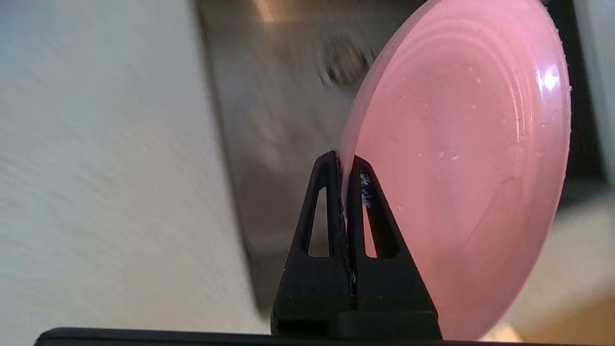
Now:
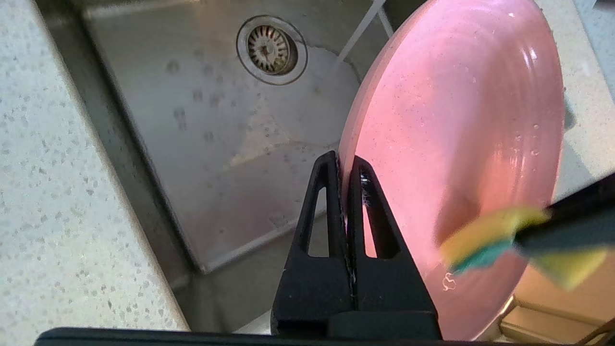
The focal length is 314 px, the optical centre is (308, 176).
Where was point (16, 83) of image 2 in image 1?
[157, 63]
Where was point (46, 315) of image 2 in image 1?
[149, 249]
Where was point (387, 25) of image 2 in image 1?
hidden
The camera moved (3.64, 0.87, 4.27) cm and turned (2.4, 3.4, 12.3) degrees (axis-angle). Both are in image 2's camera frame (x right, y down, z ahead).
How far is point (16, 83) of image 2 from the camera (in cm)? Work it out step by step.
Match in image 1: (157, 63)
Lens distortion: small
With the camera's turn undone = (157, 63) rotated by (-2.4, -3.4, -12.3) degrees = (116, 111)
Shift in x = 116 − 16 = 100 px
Pixels from centre = 116 − 308 = -192 px
Depth = (focal length × move right − pixels from centre × move ahead) ÷ shift = (314 × 3.64 − (-192) × 4.27) ÷ 100 = (1142.96 − (-819.84)) ÷ 100 = 1962.8 ÷ 100 = 19.6 cm
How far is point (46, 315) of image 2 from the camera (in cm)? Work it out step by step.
Match in image 1: (149, 249)
Lens distortion: small
With the camera's turn undone = (149, 249) rotated by (-2.4, -3.4, -12.3) degrees = (144, 301)
Shift in x = 144 − 46 = 98 px
Pixels from centre = 144 − 308 = -164 px
Depth = (focal length × move right − pixels from centre × move ahead) ÷ shift = (314 × 3.64 − (-164) × 4.27) ÷ 98 = (1142.96 − (-700.28)) ÷ 98 = 1843.24 ÷ 98 = 18.8 cm
